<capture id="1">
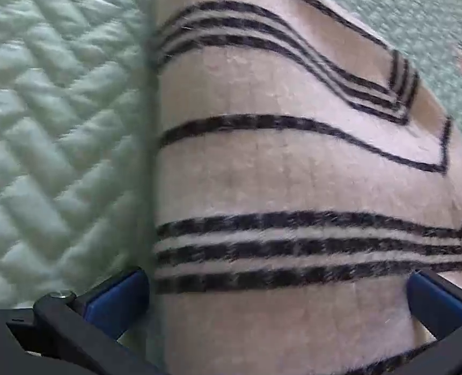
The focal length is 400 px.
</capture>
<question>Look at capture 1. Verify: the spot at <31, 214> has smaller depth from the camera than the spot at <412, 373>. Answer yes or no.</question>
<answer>no</answer>
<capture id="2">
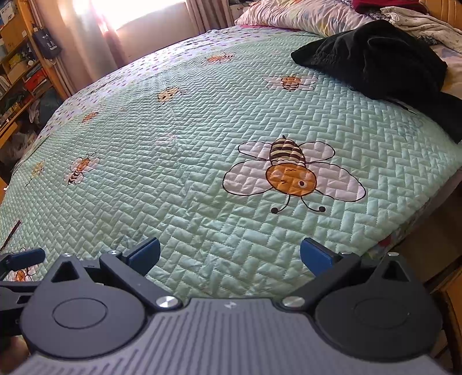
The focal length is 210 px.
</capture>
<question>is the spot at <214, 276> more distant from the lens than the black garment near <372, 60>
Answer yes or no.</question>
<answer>no</answer>
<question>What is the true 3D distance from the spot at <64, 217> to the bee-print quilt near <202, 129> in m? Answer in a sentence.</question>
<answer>Going straight from the spot at <64, 217> to the bee-print quilt near <202, 129> covers 0.352 m.</answer>
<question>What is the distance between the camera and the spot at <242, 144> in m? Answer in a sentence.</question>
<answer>The camera sees the spot at <242, 144> at a depth of 0.354 m.</answer>
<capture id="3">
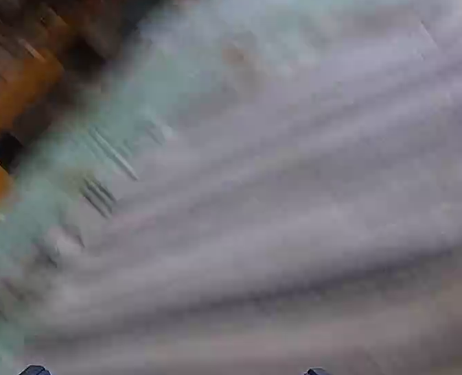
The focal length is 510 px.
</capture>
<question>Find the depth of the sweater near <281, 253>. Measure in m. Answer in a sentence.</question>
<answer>The sweater near <281, 253> is at a depth of 0.255 m.</answer>
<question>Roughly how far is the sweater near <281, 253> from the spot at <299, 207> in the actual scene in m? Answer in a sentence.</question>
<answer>The sweater near <281, 253> and the spot at <299, 207> sit about 0.035 m from each other.</answer>
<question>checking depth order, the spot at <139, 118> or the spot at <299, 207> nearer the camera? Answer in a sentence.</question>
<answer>Measured from the camera, the closer of the spot at <139, 118> and the spot at <299, 207> is the spot at <299, 207>.</answer>
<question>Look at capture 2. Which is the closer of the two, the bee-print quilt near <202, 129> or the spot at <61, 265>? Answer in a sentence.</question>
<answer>Out of the bee-print quilt near <202, 129> and the spot at <61, 265>, closest to the camera is the spot at <61, 265>.</answer>
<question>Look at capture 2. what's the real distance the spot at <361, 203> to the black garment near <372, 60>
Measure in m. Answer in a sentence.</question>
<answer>The black garment near <372, 60> lies at a distance from the spot at <361, 203> of about 0.321 m.</answer>
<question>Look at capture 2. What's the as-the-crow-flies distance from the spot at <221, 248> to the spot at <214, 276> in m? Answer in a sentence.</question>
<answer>As the crow flies, the spot at <221, 248> to the spot at <214, 276> is 0.036 m.</answer>
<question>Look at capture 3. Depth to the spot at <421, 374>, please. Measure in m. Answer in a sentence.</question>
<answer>Seen from the camera, the spot at <421, 374> lies at a depth of 0.151 m.</answer>
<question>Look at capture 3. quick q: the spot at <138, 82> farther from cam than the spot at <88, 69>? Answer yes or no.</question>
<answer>no</answer>
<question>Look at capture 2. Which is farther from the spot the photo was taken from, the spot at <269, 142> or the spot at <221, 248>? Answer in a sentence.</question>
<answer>Comparing the spot at <221, 248> and the spot at <269, 142>, the more distant object is the spot at <269, 142>.</answer>
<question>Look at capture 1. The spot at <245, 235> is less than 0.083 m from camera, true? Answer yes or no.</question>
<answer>no</answer>
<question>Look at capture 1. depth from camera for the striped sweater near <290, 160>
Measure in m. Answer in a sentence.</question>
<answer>The camera is separated from the striped sweater near <290, 160> by 0.130 m.</answer>
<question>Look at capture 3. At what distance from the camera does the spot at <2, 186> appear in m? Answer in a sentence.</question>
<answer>The spot at <2, 186> appears at a camera distance of 1.651 m.</answer>
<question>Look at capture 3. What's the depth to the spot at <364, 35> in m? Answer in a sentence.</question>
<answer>The range from the camera to the spot at <364, 35> is 0.417 m.</answer>
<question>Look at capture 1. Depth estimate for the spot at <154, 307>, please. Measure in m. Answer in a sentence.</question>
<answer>The spot at <154, 307> has a depth from the camera of 0.138 m.</answer>
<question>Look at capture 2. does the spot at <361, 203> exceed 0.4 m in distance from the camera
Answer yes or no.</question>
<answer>no</answer>
